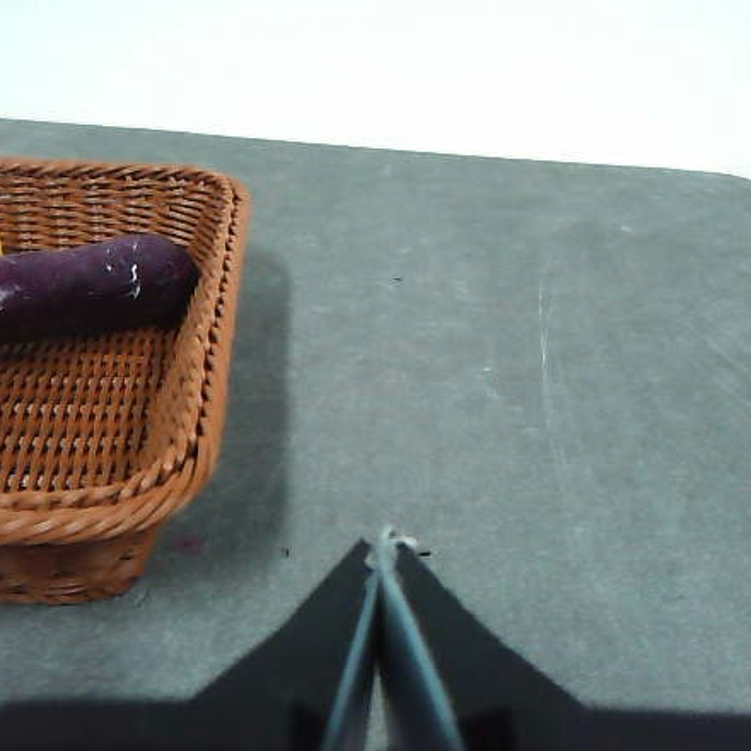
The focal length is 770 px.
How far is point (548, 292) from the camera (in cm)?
48.8
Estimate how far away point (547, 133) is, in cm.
70.5
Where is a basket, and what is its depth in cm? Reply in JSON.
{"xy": [74, 442], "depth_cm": 31.6}
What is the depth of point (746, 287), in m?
0.52
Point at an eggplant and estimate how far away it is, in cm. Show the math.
Pixel: (123, 282)
Edge pixels: (8, 255), (19, 340)
Size in the image = √((19 − 8)² + (340 − 255)²) = 86 px
Actual size ≈ 3.6 cm
Distance from the camera = focal length × actual size / size in the image = 770 × 3.6 / 86 = 32.2 cm
